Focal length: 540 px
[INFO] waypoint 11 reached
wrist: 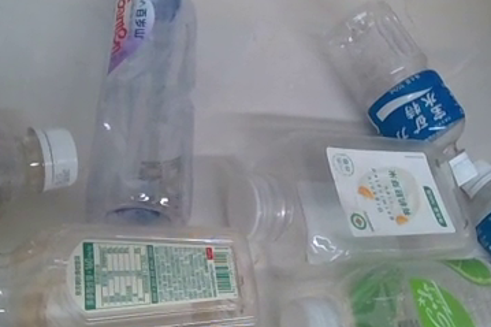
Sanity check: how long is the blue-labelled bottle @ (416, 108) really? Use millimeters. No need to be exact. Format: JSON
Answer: {"estimate_mm": 128}
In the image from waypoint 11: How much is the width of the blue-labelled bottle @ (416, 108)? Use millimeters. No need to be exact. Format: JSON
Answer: {"estimate_mm": 59}
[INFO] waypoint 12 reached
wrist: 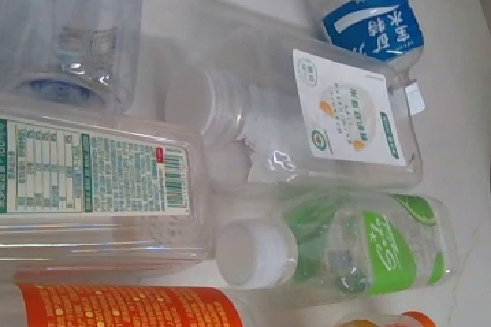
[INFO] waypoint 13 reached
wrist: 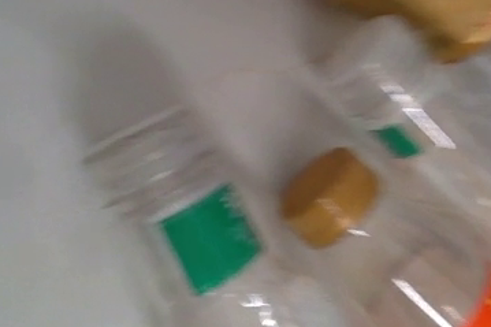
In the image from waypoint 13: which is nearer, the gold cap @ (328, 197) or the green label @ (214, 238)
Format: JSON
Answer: {"estimate": "green label"}
